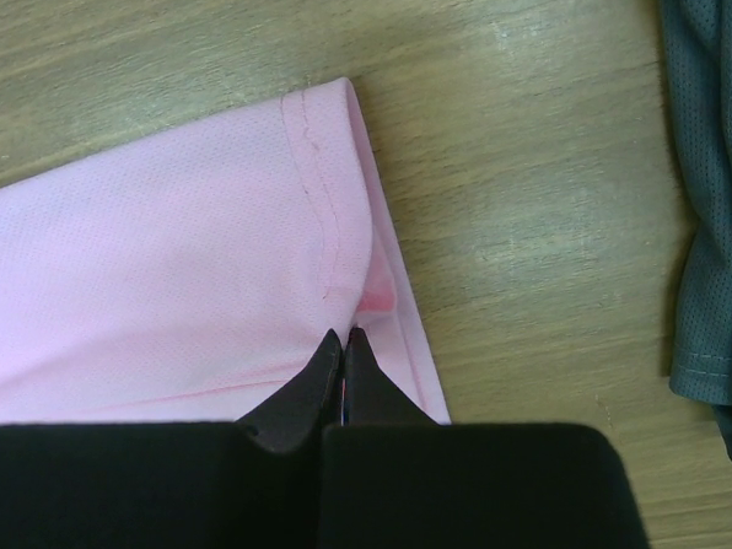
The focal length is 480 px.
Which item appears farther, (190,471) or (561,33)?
(561,33)

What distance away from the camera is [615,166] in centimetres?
14.1

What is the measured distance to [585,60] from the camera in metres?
0.131

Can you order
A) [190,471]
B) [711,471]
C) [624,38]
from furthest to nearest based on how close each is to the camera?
[711,471] → [624,38] → [190,471]

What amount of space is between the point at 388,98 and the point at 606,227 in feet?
0.253

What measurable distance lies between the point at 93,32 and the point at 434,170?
10.7 centimetres

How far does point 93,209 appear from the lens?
0.495 ft

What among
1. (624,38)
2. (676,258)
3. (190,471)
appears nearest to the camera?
(190,471)

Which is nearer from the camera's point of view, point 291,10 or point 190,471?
point 190,471

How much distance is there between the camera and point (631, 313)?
0.157 meters

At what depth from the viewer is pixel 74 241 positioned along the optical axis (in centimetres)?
15.5

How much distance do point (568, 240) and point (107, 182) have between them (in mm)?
144

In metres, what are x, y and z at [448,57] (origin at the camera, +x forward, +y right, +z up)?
(0.134, 0.023, 0.060)

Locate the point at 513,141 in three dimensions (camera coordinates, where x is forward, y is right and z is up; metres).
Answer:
(0.141, 0.043, 0.039)

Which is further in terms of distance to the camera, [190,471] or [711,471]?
[711,471]

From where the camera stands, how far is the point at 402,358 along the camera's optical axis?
16.6 cm

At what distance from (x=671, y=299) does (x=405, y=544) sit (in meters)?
0.158

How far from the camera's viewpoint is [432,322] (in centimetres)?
16.4

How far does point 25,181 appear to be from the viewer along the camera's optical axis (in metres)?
0.152

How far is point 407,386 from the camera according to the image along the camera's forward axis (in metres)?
0.170

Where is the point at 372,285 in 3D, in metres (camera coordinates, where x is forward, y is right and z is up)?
(0.153, 0.002, -0.004)

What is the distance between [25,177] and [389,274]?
4.89 inches

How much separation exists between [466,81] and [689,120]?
0.197ft
